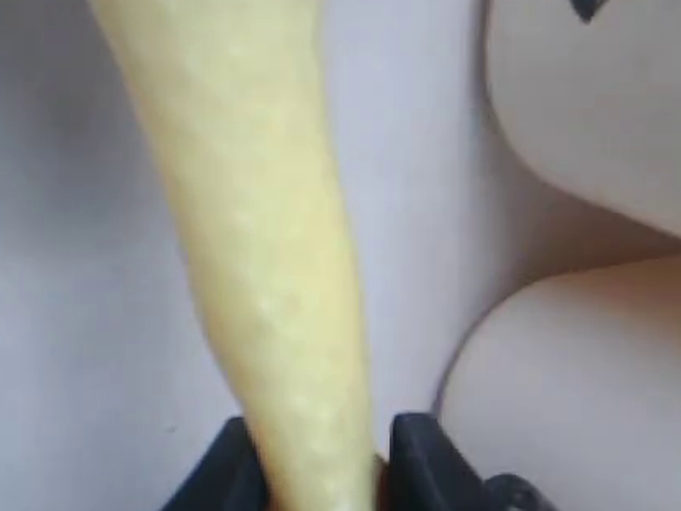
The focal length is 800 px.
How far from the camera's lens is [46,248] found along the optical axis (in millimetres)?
176

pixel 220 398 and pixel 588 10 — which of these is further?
pixel 220 398

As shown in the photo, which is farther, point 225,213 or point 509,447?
point 509,447

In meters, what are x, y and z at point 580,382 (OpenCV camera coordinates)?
(0.065, 0.035, 0.221)

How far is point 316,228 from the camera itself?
90 mm

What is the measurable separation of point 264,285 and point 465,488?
33 millimetres

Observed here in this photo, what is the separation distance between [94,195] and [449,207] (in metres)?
0.103

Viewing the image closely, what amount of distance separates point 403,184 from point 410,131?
15mm

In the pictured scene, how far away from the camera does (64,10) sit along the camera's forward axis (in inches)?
6.45

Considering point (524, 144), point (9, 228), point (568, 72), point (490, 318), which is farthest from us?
point (490, 318)

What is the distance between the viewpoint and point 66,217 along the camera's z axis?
0.580ft

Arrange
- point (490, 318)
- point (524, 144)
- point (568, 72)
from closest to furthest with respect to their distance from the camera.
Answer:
point (568, 72) → point (524, 144) → point (490, 318)

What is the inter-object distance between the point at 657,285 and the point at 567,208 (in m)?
0.036

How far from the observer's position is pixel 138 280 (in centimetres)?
19.0

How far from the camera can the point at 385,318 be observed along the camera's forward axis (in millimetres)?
235

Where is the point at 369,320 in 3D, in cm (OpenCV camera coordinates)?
(0.8, 1.9, 23.1)

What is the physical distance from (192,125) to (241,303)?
0.066 ft

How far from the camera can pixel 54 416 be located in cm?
18.9

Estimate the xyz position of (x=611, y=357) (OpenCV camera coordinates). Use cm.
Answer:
(7.3, 2.7, 21.8)

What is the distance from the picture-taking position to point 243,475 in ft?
0.313

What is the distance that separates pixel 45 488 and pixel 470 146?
14.4cm

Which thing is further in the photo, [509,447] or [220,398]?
[509,447]

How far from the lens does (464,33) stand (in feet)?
0.717
